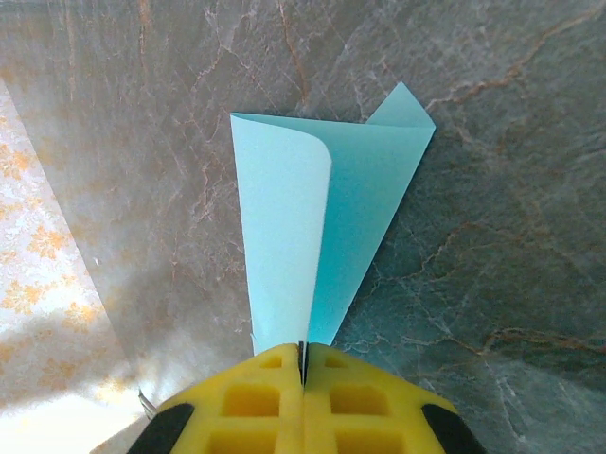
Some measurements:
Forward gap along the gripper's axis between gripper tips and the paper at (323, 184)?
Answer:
around 3.1 centimetres
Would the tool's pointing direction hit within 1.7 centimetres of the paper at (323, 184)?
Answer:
no
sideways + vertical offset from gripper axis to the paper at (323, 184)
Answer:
right by 0.4 centimetres, up by 3.7 centimetres
